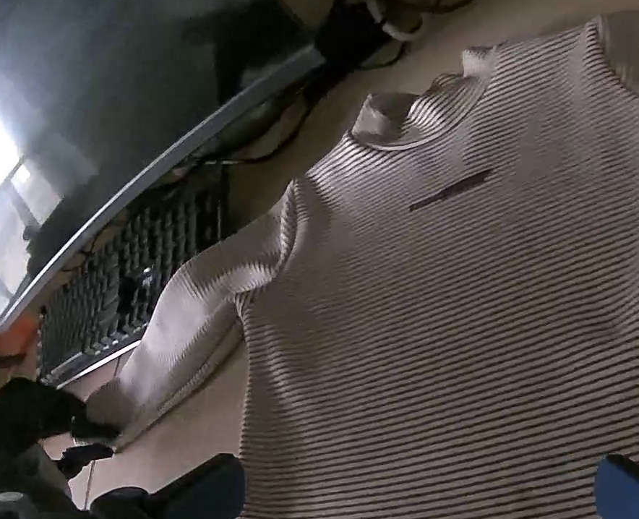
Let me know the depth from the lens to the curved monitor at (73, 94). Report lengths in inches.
Close to 16 in.

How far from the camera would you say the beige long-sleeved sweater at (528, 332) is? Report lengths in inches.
10 in from the camera.

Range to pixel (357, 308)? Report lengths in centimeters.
33 cm.

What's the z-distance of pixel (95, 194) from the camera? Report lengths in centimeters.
Somewhere near 51 cm.

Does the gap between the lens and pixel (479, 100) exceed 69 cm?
no

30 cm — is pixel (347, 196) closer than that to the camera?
no

